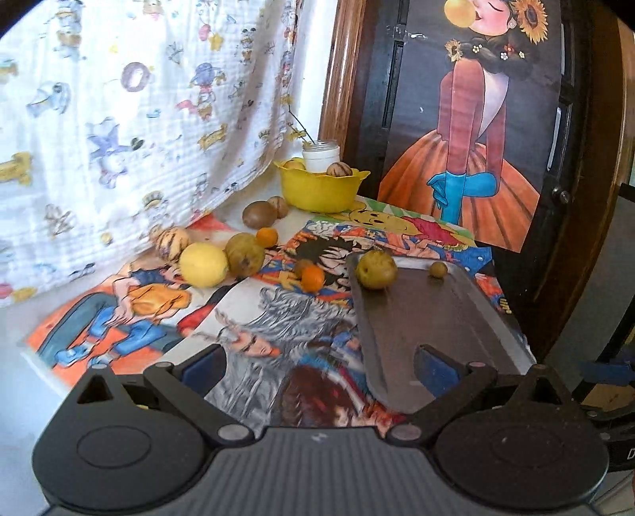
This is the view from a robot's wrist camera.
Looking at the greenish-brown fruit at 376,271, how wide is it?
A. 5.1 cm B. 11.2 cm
A

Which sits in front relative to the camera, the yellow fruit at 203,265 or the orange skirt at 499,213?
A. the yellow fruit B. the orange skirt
A

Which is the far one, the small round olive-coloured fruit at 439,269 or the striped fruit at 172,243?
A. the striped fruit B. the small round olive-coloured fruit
B

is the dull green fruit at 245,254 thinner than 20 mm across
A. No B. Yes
A

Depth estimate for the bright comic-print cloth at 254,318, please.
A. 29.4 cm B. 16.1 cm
A

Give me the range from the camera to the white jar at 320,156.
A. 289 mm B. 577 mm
B

